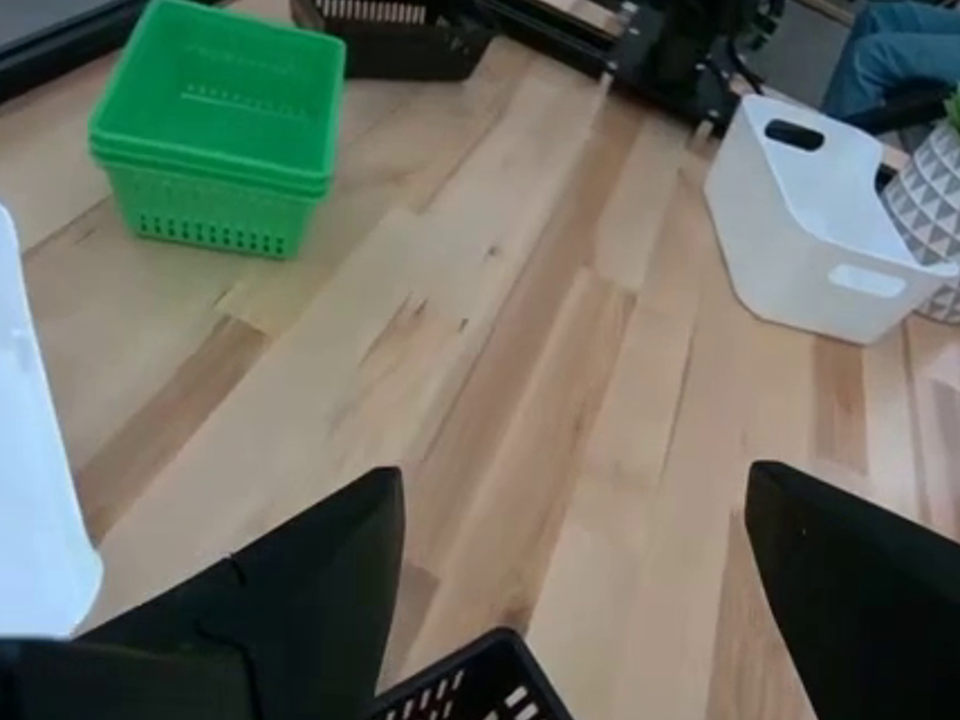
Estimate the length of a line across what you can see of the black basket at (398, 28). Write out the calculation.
Actual size ~ 16.0 cm
Edge pixels: (294, 20), (485, 20)
Size in pixels = 485 - 294 = 191 px
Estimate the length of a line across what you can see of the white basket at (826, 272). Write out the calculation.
Actual size ~ 21.3 cm
Edge pixels: (740, 109), (880, 336)
Size in pixels = sqrt((880 - 740)**2 + (336 - 109)**2) = 267 px
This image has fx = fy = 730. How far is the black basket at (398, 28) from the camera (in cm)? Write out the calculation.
Distance = focal length * actual size / size in pixels = 730 * 16.0 / 191 = 61.2 cm
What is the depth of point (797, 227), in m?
0.485
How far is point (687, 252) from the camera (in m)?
0.568
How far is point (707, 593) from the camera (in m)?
0.366
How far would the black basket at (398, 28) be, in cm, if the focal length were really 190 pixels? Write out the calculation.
Distance = focal length * actual size / size in pixels = 190 * 16.0 / 191 = 15.9 cm
